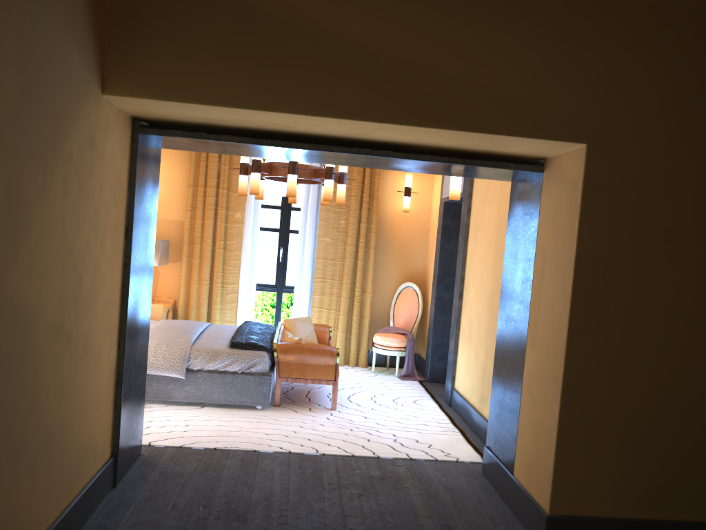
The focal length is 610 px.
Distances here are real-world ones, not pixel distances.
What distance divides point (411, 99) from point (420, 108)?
0.06 meters

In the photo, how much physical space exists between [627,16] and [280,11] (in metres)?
1.80

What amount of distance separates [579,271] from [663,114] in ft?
3.10

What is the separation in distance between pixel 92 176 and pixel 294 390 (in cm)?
383

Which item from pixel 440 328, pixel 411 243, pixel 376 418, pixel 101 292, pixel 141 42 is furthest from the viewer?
pixel 411 243

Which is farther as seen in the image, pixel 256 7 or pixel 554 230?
pixel 554 230

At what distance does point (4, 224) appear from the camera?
212 cm

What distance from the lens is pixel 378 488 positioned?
13.1 ft

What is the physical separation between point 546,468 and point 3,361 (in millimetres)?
2738

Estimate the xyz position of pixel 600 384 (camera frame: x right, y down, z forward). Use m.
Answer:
(1.34, 0.57, 3.31)

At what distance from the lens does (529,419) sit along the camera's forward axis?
145 inches

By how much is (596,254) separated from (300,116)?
1.72m

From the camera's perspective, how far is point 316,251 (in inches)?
310

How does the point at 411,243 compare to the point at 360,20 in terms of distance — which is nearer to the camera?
the point at 360,20

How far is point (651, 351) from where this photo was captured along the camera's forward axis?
10.9ft

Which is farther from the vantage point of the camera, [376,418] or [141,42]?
[376,418]

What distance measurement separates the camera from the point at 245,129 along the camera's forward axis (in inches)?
143

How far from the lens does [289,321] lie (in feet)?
22.6

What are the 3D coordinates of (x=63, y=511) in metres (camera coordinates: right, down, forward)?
(-1.37, 1.11, 2.90)

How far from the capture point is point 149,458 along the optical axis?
4.18m

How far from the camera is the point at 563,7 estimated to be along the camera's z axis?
3.17 meters

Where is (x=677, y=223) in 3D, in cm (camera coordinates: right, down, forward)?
(175, -29, 329)

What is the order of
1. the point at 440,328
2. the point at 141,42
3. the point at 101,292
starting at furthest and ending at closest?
the point at 440,328 > the point at 101,292 > the point at 141,42
